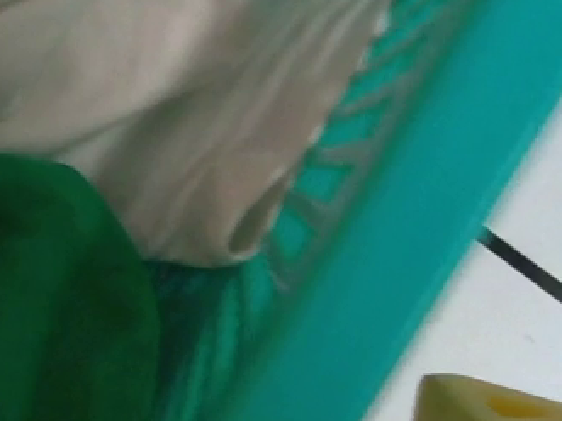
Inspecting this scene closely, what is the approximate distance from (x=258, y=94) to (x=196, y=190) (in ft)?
0.103

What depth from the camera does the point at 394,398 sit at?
174 millimetres

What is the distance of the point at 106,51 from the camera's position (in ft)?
0.579

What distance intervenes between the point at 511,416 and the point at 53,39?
14.3cm

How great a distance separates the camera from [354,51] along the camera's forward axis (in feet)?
0.586

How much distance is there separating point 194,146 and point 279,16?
4.2cm

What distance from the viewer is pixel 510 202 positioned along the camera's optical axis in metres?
0.172

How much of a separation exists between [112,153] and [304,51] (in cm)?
6.0

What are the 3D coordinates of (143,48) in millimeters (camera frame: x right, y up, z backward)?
(-37, 44, -178)

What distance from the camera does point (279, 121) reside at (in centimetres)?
18.0

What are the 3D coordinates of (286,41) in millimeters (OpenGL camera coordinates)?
(1, 46, -181)

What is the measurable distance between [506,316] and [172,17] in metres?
0.113

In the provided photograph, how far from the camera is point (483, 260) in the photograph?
172 millimetres

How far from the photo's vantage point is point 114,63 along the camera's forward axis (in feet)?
0.582

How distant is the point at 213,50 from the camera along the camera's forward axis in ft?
0.594

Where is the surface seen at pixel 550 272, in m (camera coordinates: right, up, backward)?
(0.063, -0.014, -0.171)

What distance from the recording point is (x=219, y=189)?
18.1 cm
